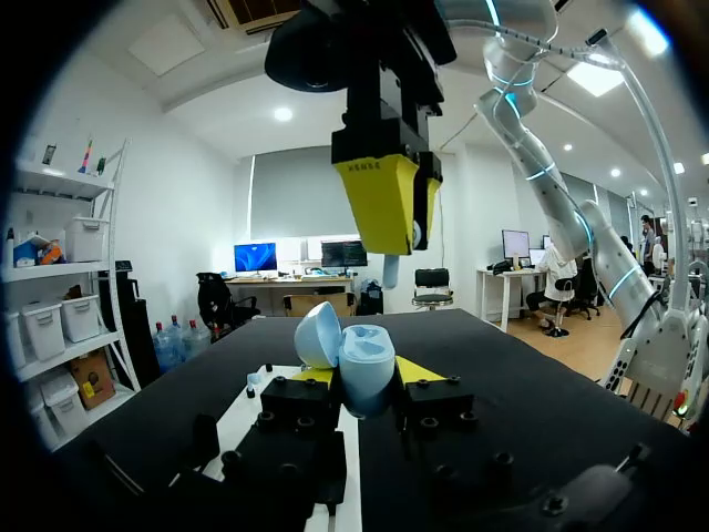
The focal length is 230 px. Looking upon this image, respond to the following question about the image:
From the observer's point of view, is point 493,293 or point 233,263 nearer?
point 493,293

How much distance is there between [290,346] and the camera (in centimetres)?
45.7

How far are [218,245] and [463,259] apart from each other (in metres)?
3.174

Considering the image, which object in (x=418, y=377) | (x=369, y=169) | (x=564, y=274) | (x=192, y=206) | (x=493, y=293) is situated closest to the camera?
(x=369, y=169)

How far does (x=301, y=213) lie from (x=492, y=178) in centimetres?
256.7

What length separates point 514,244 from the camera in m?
2.370

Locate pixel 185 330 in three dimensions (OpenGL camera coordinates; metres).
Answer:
(-1.511, -0.507, -1.482)

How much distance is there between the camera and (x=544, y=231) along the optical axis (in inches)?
105.07

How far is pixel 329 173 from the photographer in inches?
113.09

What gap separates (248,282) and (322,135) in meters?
1.978

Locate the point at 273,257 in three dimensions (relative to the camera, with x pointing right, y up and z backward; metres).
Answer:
(-1.153, 0.159, -2.750)

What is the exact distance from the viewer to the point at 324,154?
2864 mm

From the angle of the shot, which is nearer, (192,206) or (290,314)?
(290,314)

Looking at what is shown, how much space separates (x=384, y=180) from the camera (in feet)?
0.230

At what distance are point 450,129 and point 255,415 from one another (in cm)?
306.7

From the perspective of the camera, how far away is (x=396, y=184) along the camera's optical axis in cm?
7.0

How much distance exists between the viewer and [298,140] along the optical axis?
102.24 inches

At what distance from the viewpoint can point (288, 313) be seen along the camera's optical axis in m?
1.489

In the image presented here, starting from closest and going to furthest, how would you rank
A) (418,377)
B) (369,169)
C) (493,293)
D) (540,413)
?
(369,169), (418,377), (540,413), (493,293)

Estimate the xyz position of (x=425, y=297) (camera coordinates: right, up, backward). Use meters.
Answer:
(0.524, -0.236, -1.979)

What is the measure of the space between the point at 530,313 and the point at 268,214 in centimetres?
384.2

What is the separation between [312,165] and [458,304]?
268.7 centimetres

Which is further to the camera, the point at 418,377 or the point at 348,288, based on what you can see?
the point at 348,288
